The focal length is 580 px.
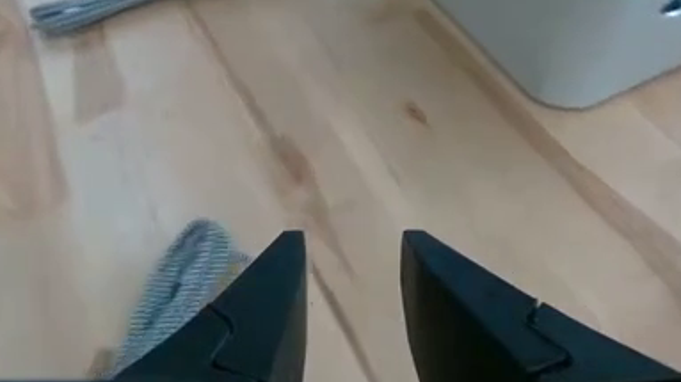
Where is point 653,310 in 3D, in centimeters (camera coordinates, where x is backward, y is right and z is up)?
(-22.9, 11.9, -4.5)

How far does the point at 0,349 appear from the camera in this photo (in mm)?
235

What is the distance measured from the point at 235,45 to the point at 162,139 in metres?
0.076

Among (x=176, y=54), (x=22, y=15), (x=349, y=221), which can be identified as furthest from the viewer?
(x=22, y=15)

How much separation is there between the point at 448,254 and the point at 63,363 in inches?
7.68

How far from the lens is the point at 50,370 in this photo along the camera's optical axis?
0.229 meters

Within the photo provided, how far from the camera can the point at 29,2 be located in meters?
0.372

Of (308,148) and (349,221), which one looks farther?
(308,148)

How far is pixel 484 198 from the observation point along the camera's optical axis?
0.262m

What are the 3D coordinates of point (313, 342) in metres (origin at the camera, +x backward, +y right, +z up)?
(-0.231, -0.011, -0.059)

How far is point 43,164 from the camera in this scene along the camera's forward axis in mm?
291

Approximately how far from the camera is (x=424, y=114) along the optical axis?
29.3cm

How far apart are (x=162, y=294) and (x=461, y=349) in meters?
0.179

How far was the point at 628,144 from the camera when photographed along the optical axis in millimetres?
273

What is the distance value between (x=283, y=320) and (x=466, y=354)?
0.027 m

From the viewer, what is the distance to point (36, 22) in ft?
1.127

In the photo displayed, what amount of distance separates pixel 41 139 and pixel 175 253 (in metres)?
0.117

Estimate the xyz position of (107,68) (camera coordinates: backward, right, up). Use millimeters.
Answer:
(-328, -136, 72)

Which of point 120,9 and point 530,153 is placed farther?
point 120,9

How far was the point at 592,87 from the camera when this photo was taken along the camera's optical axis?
0.274 meters

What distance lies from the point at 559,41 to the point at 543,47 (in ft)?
0.033

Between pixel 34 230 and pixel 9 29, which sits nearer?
pixel 34 230

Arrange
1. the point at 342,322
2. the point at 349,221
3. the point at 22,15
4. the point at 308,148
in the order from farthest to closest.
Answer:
1. the point at 22,15
2. the point at 308,148
3. the point at 349,221
4. the point at 342,322
